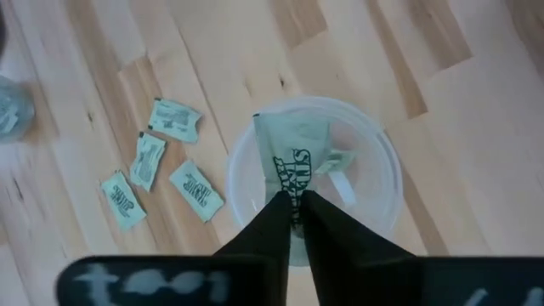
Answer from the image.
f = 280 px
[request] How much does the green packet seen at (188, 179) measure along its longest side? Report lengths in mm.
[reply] 59 millimetres.
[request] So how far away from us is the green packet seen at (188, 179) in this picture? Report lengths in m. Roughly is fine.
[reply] 0.28 metres.
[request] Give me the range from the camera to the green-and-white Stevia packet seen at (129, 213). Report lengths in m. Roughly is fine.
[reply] 0.31 metres.
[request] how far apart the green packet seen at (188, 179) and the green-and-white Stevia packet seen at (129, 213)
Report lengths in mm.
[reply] 89 millimetres.
